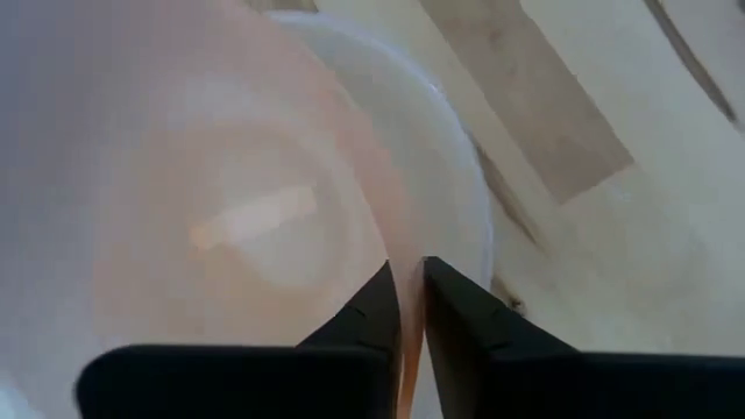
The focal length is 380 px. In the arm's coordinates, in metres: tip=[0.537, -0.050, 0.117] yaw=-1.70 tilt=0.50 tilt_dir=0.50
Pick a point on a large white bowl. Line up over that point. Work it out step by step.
Large white bowl: pixel (460, 175)
Spot straight below the gripper: (455, 256)
Gap right in the picture ≈ 0.004 m
Gap up in the picture ≈ 0.047 m
Picture right, in the arm's axes = (cos(yaw), sin(yaw)) = (cos(-1.70), sin(-1.70)) = (-0.129, -0.992)
Picture up, in the arm's axes = (-sin(yaw), cos(yaw)) = (0.992, -0.129)
Move = gap right × picture right + gap up × picture up = 0.004 × (-0.129, -0.992) + 0.047 × (0.992, -0.129) = (0.046, -0.010) m
Target = tip + move = (0.537, -0.050) + (0.046, -0.010) = (0.583, -0.060) m
Distance to move = √(0.046² + (-0.010)²) = 0.047 m
Lined up before the move (within 0.02 m)? 0.047 ≥ 0.02, so no
